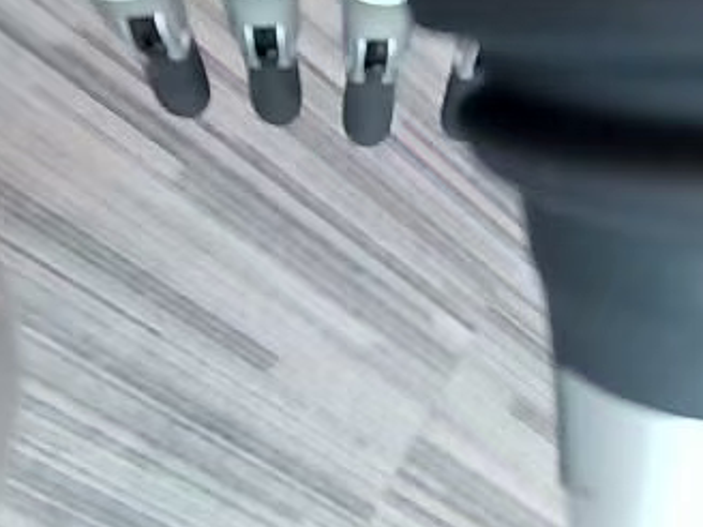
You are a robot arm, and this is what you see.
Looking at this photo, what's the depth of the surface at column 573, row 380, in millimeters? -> approximately 77 mm
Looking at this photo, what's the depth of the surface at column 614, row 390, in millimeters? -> approximately 72 mm
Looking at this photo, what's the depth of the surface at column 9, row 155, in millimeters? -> approximately 499 mm
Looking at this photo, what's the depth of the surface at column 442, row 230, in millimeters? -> approximately 650 mm
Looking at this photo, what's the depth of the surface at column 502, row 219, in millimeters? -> approximately 677 mm
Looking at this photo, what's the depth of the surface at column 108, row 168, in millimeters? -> approximately 526 mm
